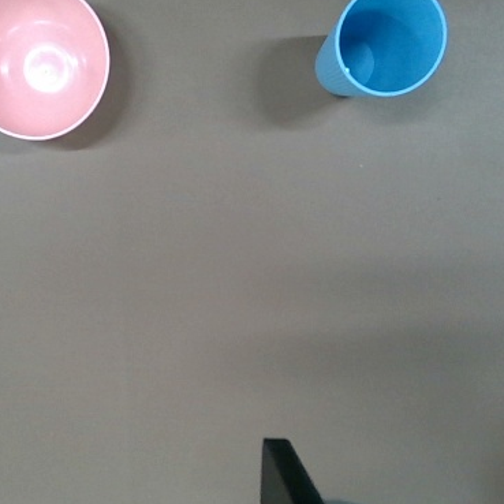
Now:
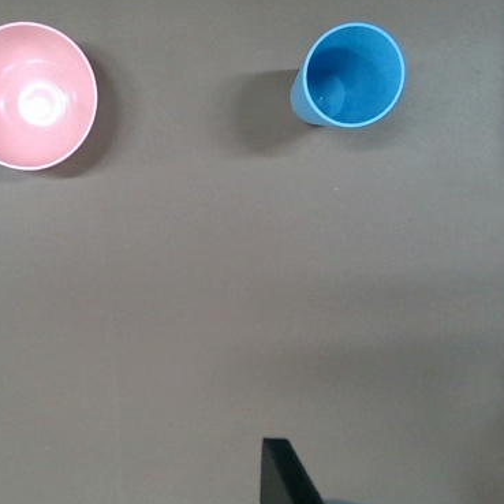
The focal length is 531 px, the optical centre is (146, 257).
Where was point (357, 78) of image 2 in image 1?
[389, 45]
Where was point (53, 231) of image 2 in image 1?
[60, 207]
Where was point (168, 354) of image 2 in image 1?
[180, 338]
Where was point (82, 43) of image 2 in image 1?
[93, 3]
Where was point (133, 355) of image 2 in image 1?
[143, 339]
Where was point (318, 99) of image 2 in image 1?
[348, 66]
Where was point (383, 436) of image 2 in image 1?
[402, 425]
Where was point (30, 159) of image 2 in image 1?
[36, 128]
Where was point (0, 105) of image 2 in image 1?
[4, 70]
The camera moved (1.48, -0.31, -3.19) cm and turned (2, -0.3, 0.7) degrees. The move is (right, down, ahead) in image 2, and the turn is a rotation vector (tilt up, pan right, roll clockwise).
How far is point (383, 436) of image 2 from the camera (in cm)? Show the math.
In image 1: (402, 425)
Lens distortion: small
Corrected for the turn = (402, 425) rotated by (-2, 0.3, -0.7) degrees = (411, 443)
Disparity in x = 411 − 383 = 28 px
Pixels from centre = 411 − 146 = 265 px
Depth = (focal length × move right − pixels from centre × move ahead) / disparity = (531 × 1.48 − 265 × (-3.19)) / 28 = (785.88 − (-845.35)) / 28 = 1631.23 / 28 = 58.3 cm
